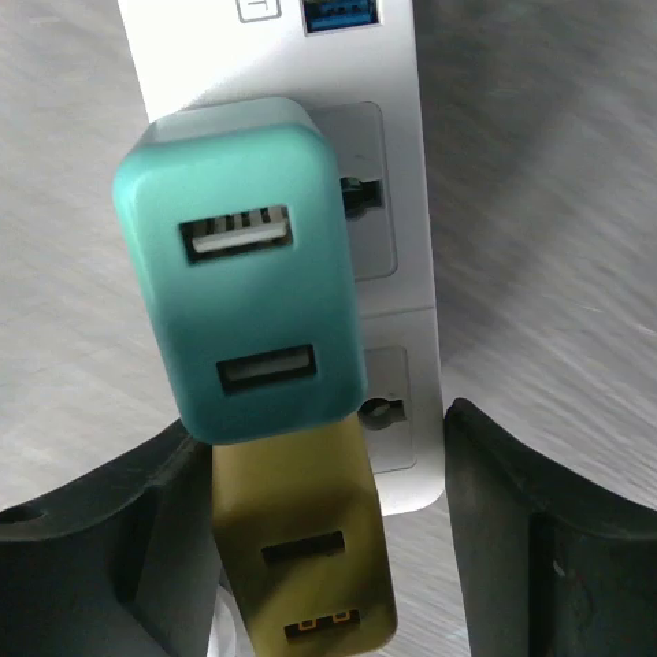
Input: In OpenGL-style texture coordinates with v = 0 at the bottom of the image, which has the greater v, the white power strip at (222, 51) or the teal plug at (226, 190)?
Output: the white power strip
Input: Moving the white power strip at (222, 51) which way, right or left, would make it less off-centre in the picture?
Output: right
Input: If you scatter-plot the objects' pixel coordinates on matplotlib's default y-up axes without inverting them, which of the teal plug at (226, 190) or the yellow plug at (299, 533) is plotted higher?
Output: the yellow plug
